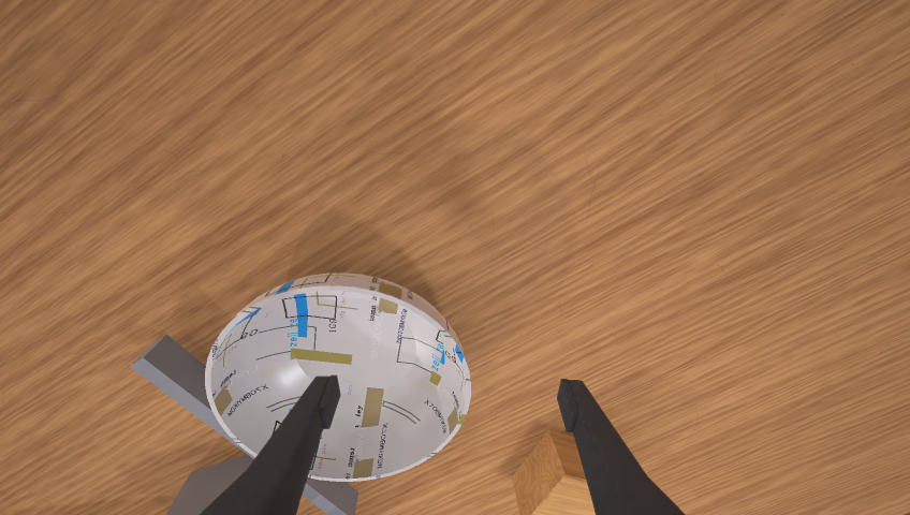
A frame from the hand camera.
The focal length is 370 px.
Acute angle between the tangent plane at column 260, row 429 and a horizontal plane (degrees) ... 77
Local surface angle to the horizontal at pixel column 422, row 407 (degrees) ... 45
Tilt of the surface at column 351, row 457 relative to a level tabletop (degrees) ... 76
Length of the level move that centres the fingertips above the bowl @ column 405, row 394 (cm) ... 5.5
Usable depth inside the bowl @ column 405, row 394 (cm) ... 3.3
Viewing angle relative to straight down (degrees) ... 25
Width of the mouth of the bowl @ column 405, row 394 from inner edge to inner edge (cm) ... 11.0
